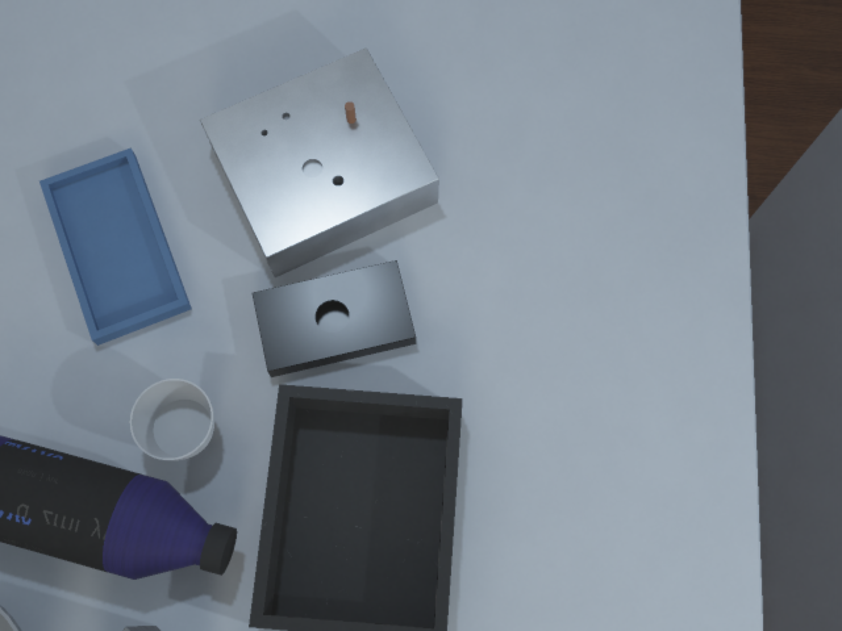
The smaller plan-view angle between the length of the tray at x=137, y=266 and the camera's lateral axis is 67°.
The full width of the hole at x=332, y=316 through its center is 24 millimeters.
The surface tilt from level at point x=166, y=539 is 30°.
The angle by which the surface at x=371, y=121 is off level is 0°.
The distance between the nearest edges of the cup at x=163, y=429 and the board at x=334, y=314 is 44 millimeters.
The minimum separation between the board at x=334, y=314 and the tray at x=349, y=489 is 16 millimeters.
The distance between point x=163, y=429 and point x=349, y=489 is 133 millimeters.
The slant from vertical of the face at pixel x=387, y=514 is 90°.
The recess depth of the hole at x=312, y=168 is 5 millimeters.
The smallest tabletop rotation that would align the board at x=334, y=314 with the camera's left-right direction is 14°.
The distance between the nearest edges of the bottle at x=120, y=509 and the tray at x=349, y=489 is 17 millimeters.
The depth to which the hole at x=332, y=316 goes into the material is 13 millimeters.
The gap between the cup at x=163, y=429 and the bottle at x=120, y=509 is 12 millimeters.
